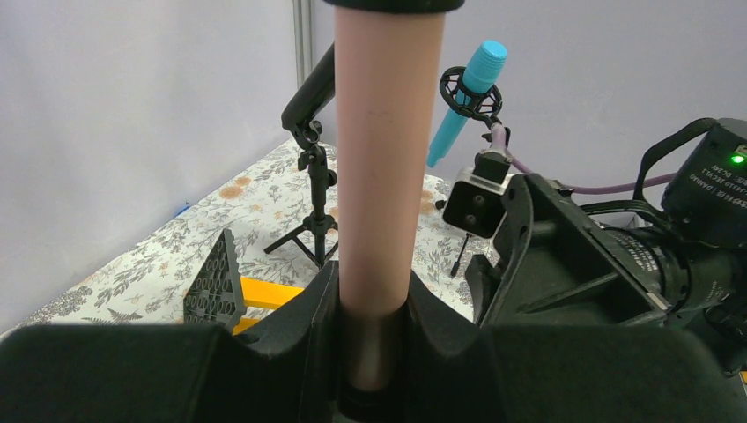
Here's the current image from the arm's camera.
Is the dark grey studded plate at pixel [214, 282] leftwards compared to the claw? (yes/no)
yes
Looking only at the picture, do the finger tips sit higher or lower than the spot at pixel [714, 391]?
higher
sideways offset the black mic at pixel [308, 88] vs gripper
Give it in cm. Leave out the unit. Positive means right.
-6.9
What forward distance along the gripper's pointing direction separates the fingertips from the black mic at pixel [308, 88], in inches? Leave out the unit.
11.0
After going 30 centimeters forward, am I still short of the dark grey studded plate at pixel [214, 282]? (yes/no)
no
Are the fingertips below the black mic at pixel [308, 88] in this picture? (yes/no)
yes
